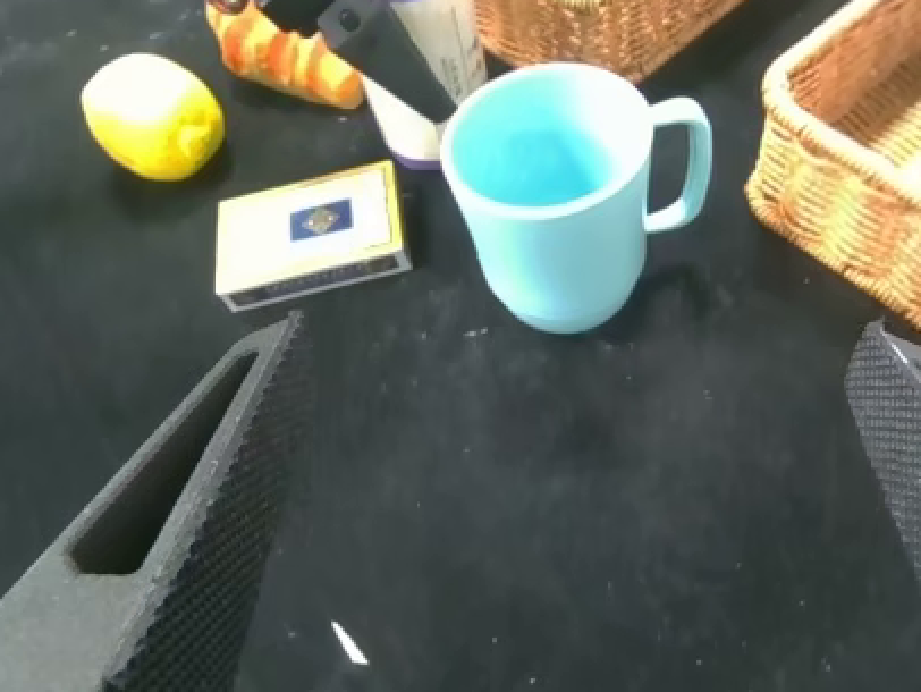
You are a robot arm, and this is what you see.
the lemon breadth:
7.3 centimetres
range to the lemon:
39.4 centimetres
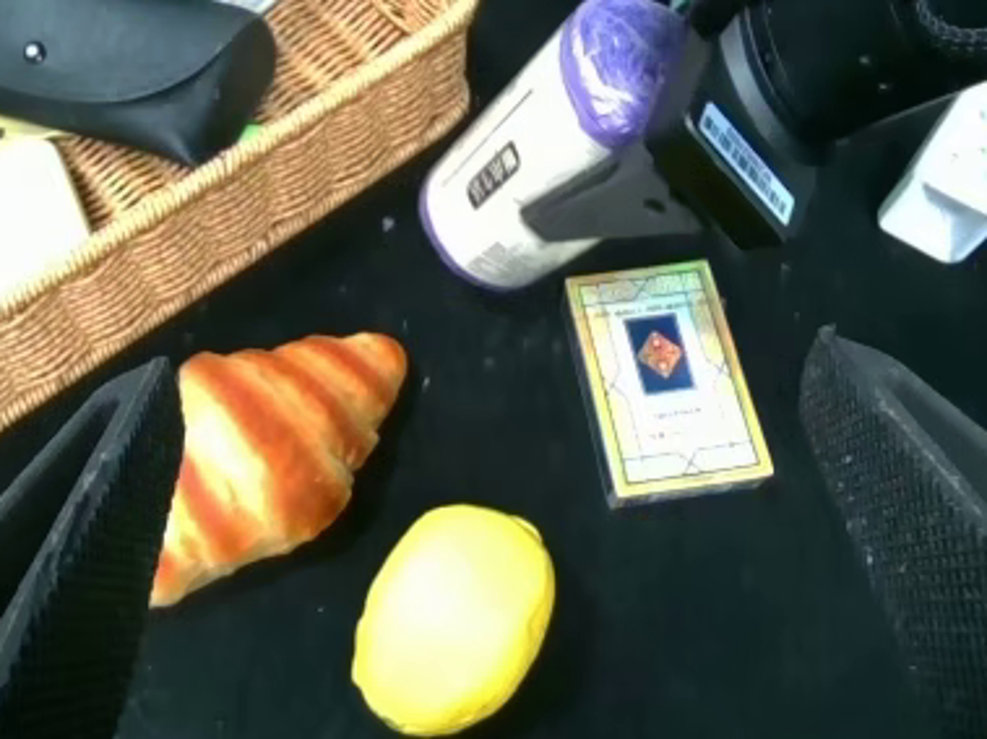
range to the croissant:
30.5 centimetres
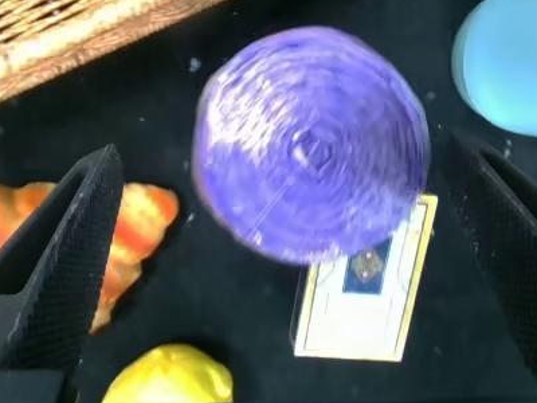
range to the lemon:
20.7 centimetres
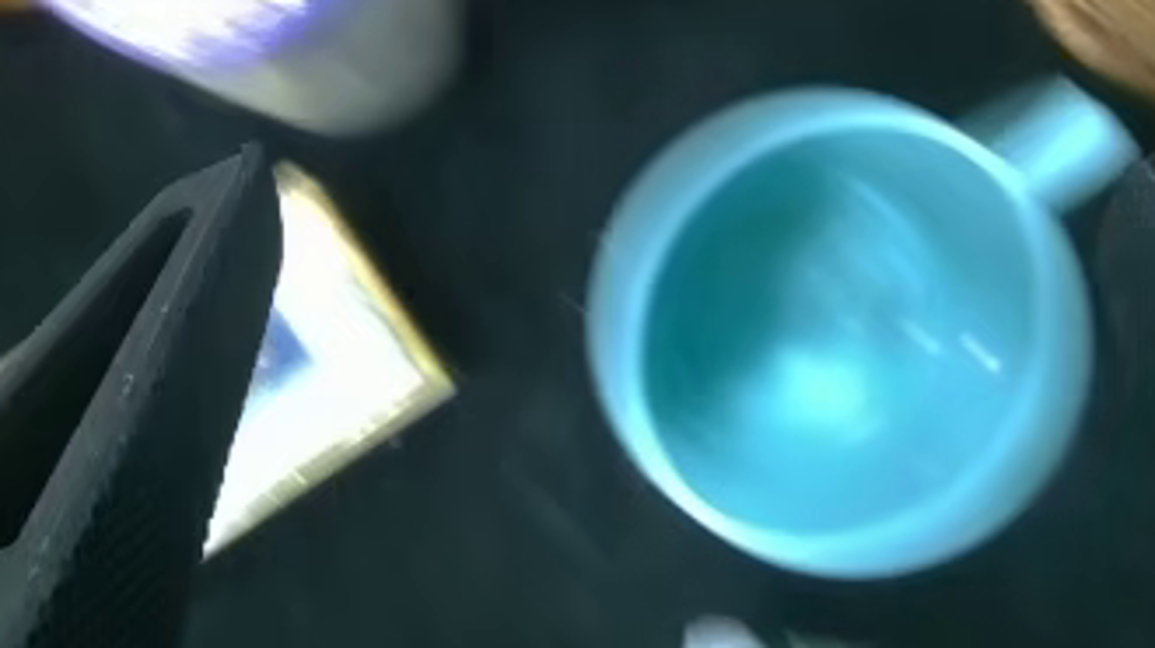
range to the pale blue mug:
22.2 centimetres
